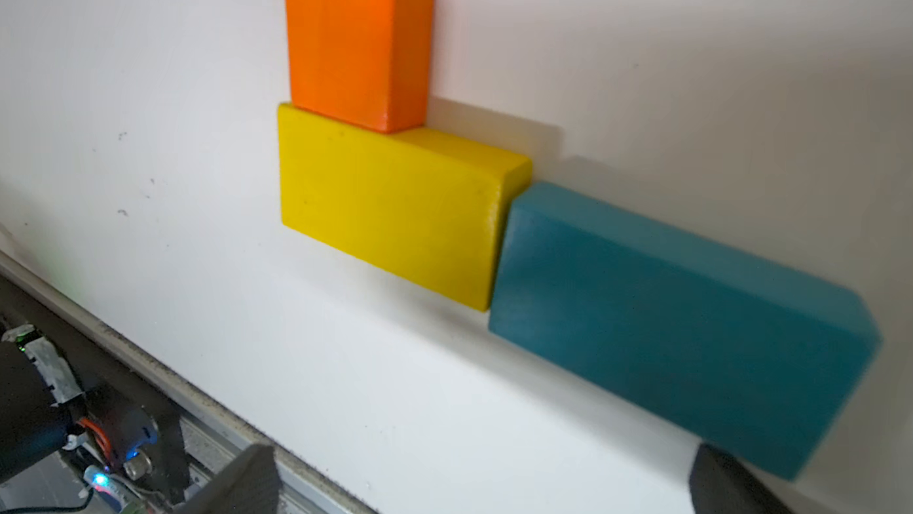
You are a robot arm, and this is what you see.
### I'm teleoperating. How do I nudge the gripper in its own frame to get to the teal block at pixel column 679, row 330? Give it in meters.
0.035 right, 0.039 up, 0.001 back

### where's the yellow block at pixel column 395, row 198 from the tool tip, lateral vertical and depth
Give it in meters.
0.018 left, 0.051 up, 0.025 forward

